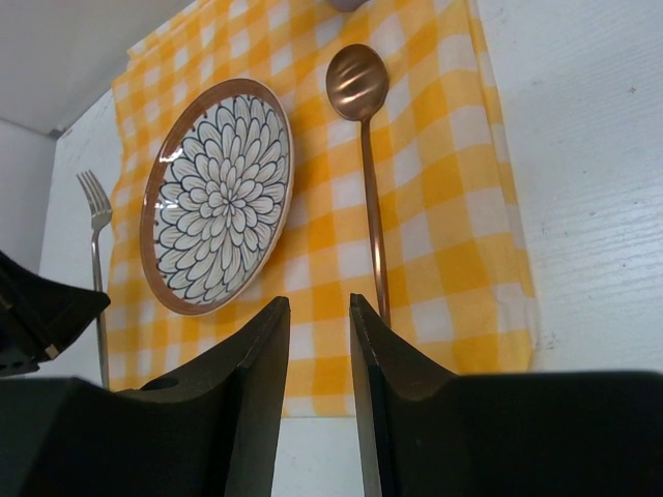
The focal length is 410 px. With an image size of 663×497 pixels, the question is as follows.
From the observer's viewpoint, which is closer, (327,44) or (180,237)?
(327,44)

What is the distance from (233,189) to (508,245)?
0.245 metres

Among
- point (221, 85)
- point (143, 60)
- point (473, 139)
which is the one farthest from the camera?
point (143, 60)

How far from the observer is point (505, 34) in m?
0.246

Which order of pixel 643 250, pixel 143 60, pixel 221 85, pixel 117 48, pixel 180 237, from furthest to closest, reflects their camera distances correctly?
pixel 117 48 → pixel 143 60 → pixel 180 237 → pixel 221 85 → pixel 643 250

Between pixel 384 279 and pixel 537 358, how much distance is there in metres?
0.096

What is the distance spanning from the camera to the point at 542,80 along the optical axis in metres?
0.228

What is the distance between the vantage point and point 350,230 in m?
0.283

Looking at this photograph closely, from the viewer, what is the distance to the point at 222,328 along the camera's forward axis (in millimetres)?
344

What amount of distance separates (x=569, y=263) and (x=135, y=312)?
408 millimetres

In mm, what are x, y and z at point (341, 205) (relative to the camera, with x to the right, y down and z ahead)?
(6, -33, 292)

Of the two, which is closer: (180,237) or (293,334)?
(293,334)

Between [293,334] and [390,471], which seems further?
[293,334]

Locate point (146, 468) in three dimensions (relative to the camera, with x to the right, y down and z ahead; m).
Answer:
(-0.021, 0.024, 0.045)

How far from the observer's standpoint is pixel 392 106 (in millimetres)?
271

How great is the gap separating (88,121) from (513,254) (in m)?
0.708

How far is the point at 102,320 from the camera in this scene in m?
0.454

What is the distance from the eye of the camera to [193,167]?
40.5 cm

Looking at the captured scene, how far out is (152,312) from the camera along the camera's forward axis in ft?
1.369

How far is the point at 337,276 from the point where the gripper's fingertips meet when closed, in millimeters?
134

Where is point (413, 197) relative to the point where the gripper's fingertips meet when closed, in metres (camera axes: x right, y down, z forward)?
(0.053, -0.051, 0.093)

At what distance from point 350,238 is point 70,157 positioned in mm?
628

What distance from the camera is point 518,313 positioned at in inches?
7.77

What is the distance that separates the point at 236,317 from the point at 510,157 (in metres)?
0.235

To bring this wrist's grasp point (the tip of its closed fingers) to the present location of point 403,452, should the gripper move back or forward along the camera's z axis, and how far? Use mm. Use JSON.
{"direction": "back", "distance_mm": 97}

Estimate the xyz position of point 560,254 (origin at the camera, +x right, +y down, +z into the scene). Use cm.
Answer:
(11.6, 0.1, 20.7)

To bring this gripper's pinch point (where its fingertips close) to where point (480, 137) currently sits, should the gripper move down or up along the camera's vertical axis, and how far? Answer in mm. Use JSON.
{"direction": "up", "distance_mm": 81}
